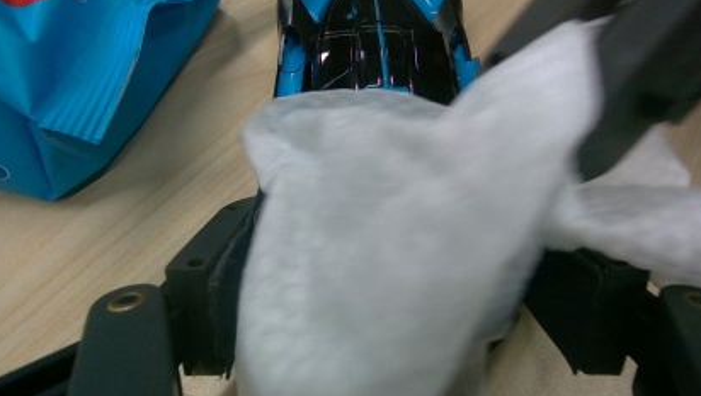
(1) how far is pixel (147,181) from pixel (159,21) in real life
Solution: 0.050 m.
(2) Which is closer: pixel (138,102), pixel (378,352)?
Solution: Pixel (378,352).
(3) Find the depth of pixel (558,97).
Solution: 0.056 m.
